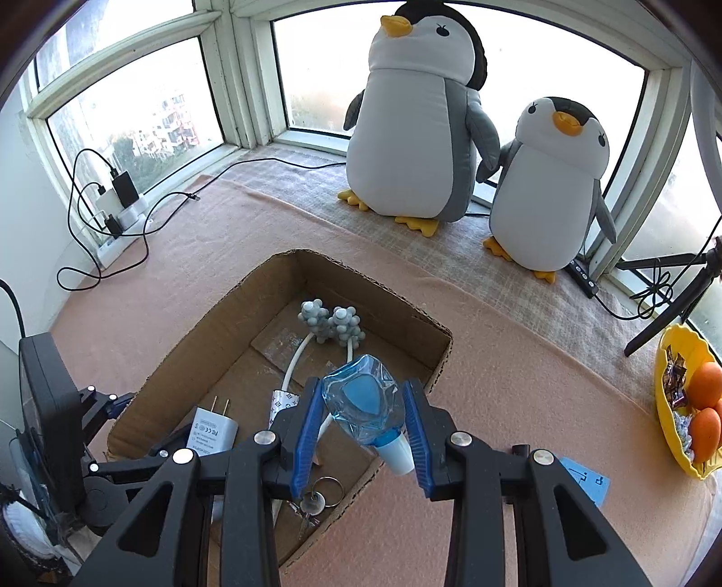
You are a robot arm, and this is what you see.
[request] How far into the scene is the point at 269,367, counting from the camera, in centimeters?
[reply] Roughly 24.2 cm
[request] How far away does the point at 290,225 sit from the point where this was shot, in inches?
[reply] Roughly 14.1 in
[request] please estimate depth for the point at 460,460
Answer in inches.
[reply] Roughly 2.8 in
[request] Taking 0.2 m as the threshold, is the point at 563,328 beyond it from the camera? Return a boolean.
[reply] True
